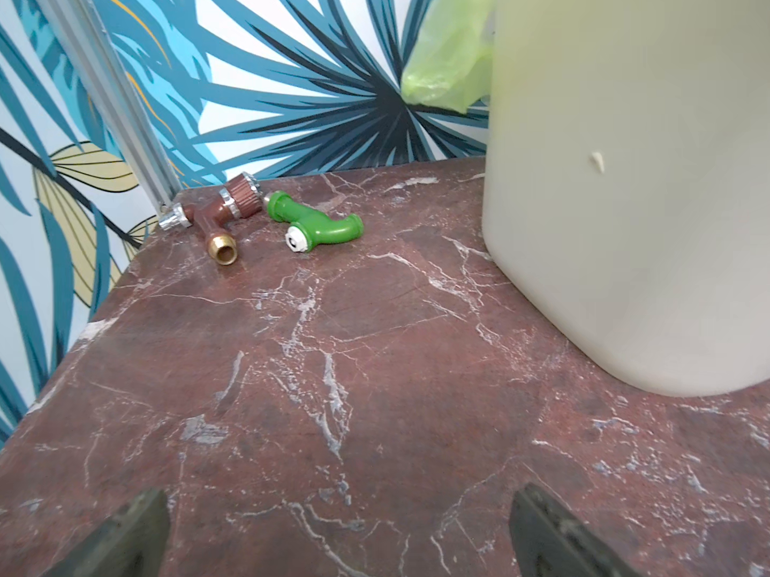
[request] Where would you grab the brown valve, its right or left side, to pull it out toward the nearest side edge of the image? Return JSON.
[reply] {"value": "left"}
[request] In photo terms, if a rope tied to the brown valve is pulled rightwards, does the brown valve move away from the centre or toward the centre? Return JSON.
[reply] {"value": "toward the centre"}
